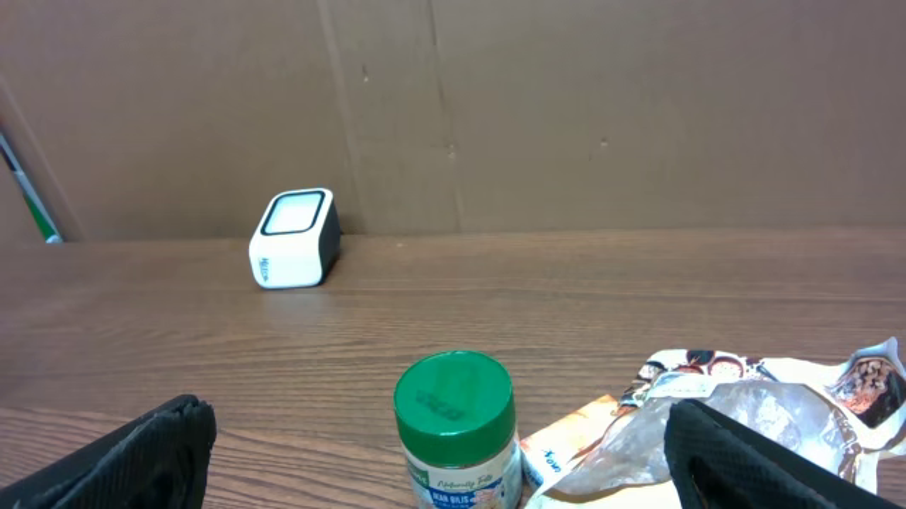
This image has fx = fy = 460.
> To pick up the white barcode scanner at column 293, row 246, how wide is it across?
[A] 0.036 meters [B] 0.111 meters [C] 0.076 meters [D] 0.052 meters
[B]
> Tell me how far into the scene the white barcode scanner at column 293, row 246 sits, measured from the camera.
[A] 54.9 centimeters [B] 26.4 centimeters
[A]
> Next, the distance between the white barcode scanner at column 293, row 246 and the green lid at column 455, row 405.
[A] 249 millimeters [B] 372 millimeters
[B]
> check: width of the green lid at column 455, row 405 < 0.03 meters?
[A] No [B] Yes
[A]
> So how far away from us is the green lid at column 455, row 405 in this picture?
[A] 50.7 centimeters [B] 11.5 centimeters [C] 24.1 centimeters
[C]
